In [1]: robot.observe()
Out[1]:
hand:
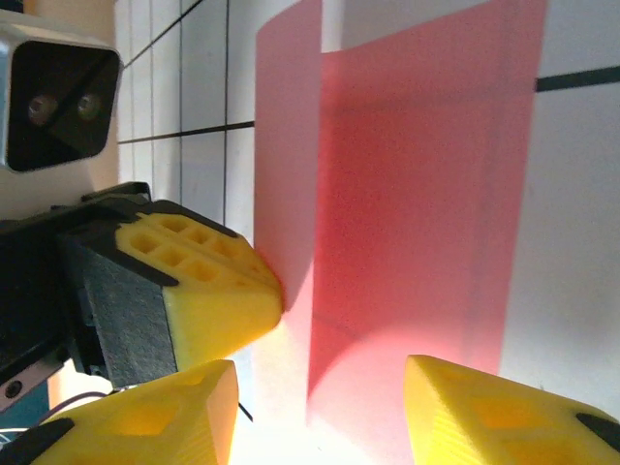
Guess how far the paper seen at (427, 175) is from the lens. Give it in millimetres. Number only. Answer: 138
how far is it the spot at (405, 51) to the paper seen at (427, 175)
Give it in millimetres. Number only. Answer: 48
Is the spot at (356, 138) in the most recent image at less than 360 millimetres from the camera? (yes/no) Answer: yes
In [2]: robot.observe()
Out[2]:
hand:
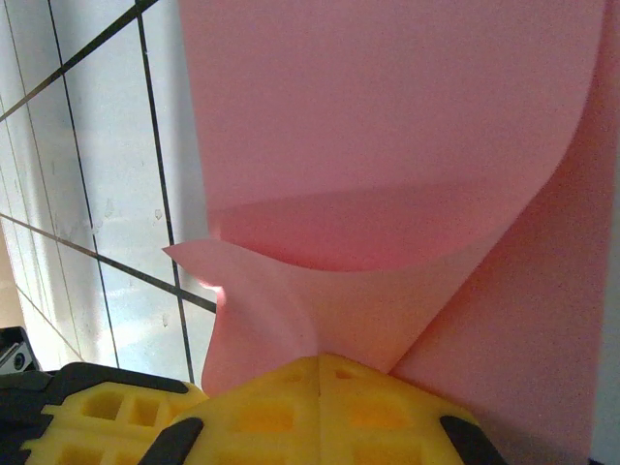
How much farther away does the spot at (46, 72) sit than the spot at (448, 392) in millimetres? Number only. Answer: 148
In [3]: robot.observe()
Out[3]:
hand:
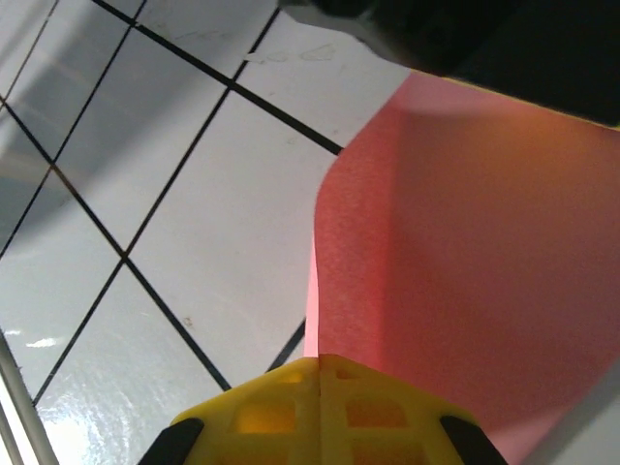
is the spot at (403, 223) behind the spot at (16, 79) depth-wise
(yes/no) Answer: no
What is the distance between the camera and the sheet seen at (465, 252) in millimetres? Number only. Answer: 111
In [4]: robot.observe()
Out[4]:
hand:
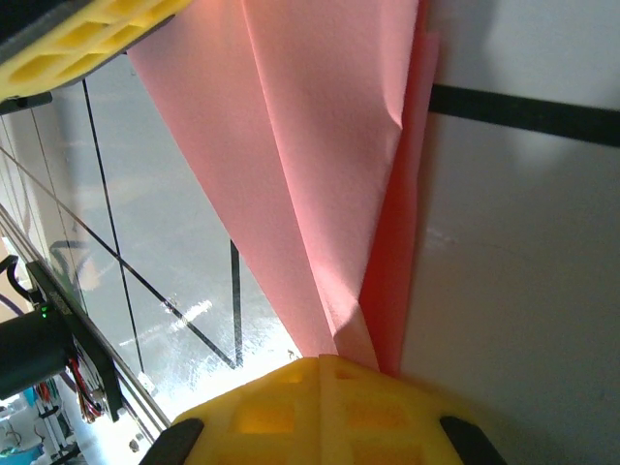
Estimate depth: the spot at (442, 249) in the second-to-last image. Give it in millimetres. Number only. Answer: 114
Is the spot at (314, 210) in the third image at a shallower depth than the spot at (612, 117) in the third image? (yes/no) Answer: no
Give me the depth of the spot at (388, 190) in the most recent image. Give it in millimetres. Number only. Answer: 67
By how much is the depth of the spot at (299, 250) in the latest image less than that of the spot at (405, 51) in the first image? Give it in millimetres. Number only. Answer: 51
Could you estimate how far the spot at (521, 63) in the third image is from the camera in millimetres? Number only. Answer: 64
